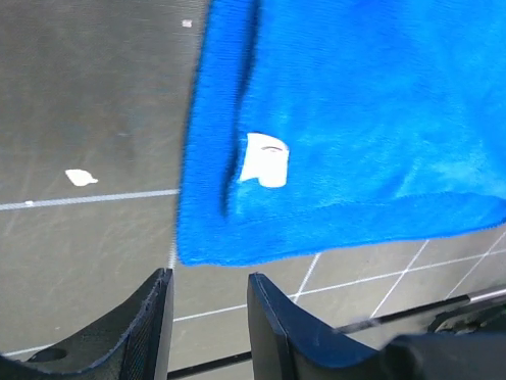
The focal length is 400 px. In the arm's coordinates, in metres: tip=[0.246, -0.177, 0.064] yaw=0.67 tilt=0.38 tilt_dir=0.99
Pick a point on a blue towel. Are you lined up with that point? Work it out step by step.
Blue towel: at (399, 90)
Spot straight below the gripper: (167, 191)
Gap right in the picture: about 0.109 m
Gap up in the picture: about 0.038 m
Picture right, in the arm's axes = (cos(yaw), sin(yaw)) = (cos(0.67), sin(0.67)) = (0.784, 0.621)
Picture up, in the arm's axes = (-sin(yaw), cos(yaw)) = (-0.621, 0.784)
Move = gap right * picture right + gap up * picture up = 0.109 * (0.784, 0.621) + 0.038 * (-0.621, 0.784) = (0.062, 0.097) m
Target = tip + move = (0.246, -0.177) + (0.062, 0.097) = (0.308, -0.080) m
Length of the move = sqrt(0.062^2 + 0.097^2) = 0.115 m
Lined up (within 0.02 m)? 0.115 >= 0.02, so no
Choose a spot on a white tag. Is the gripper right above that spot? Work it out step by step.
White tag: at (268, 153)
Spot straight below the gripper: (167, 191)
Gap right in the picture: about 0.046 m
Gap up in the picture: about 0.016 m
Picture right, in the arm's axes = (cos(yaw), sin(yaw)) = (cos(0.67), sin(0.67)) = (0.784, 0.621)
Picture up, in the arm's axes = (-sin(yaw), cos(yaw)) = (-0.621, 0.784)
Move = gap right * picture right + gap up * picture up = 0.046 * (0.784, 0.621) + 0.016 * (-0.621, 0.784) = (0.026, 0.041) m
Target = tip + move = (0.246, -0.177) + (0.026, 0.041) = (0.272, -0.136) m
Length of the move = sqrt(0.026^2 + 0.041^2) = 0.049 m
Lined up (within 0.02 m)? 0.049 >= 0.02, so no
